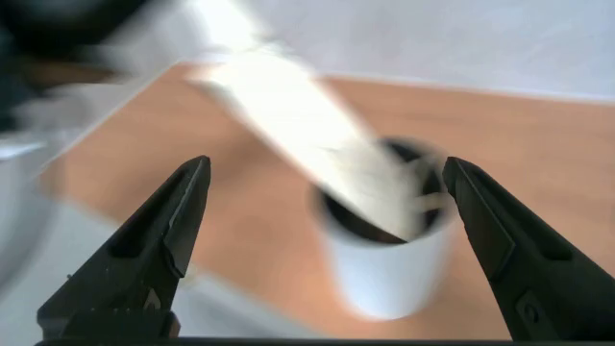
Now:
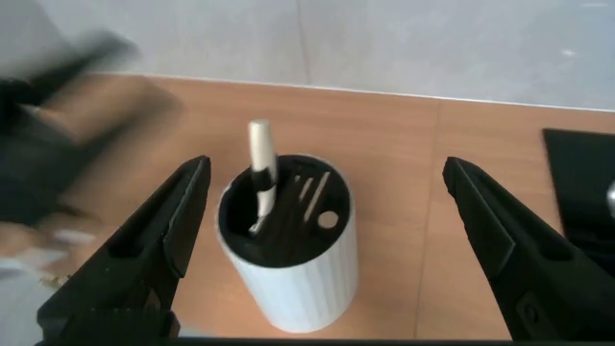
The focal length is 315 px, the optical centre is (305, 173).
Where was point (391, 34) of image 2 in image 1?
[491, 22]
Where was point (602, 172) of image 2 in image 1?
out of view
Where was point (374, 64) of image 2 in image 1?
[466, 56]
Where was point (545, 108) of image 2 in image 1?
out of view
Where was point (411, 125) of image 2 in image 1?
[504, 122]
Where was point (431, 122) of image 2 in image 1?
[528, 120]
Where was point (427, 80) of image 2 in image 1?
[527, 74]
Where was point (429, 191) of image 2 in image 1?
[523, 195]
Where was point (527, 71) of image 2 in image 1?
out of view
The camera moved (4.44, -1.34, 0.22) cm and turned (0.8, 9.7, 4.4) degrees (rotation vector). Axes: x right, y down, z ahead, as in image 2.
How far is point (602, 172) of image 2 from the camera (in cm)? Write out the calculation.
Same point in image 1: out of view, so can't triangulate
Estimated depth ≈ 48.6 cm
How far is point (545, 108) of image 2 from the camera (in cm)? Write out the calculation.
Same point in image 1: out of view, so can't triangulate
Estimated depth ≈ 58.9 cm
